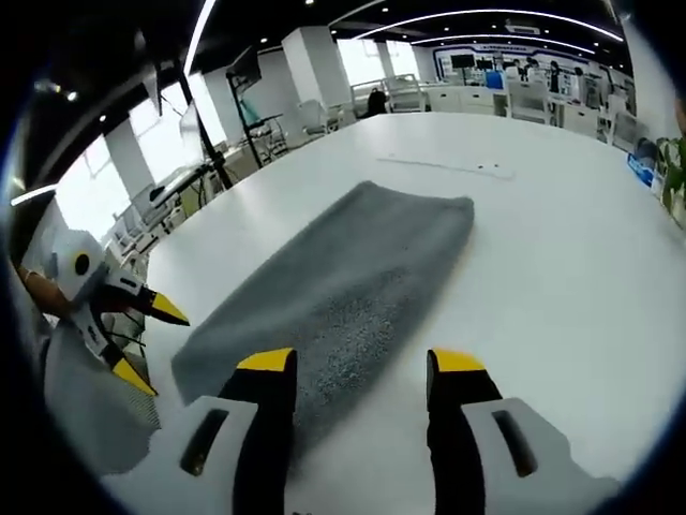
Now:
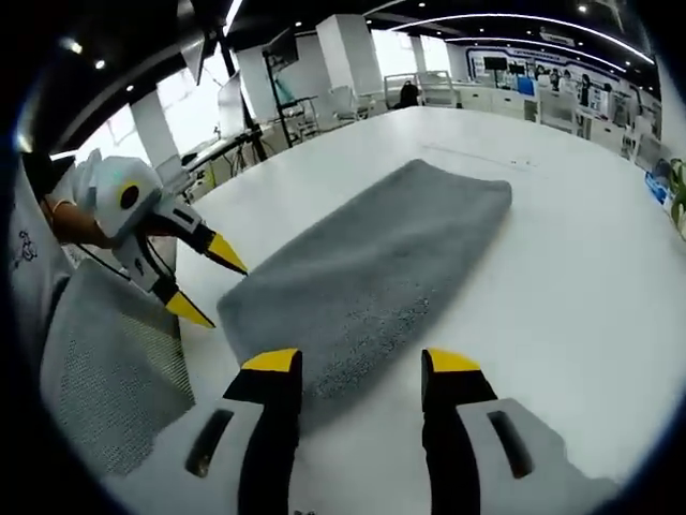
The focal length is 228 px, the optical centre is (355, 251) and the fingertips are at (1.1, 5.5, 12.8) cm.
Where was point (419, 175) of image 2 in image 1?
[367, 202]
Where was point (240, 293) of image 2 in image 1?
[193, 346]
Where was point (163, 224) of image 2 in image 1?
[111, 292]
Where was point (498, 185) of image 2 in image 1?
[459, 202]
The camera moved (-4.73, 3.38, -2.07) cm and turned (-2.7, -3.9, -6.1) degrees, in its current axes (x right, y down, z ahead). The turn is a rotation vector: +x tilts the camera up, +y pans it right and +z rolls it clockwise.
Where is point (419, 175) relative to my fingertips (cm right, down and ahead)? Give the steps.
In image 1: (367, 202)
Lens distortion: too large to triangulate
Estimated depth: about 30.8 cm
Right of the camera: about 9.3 cm
Down from the camera: about -11.0 cm
From the fingertips = (right, down, depth) - fingertips = (9.3, -11.0, 30.8) - (1.1, 5.5, 12.8) = (8.2, -16.5, 18.0) cm
If I closed now, would that point be between the fingertips? no
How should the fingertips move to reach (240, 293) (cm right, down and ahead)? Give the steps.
In image 1: (193, 346)
Lens distortion: too large to triangulate
Estimated depth: about 20.1 cm
Right of the camera: about -11.3 cm
Down from the camera: about 4.1 cm
From the fingertips = (right, down, depth) - fingertips = (-11.3, 4.1, 20.1) - (1.1, 5.5, 12.8) = (-12.4, -1.4, 7.3) cm
If I closed now, would that point be between the fingertips? no
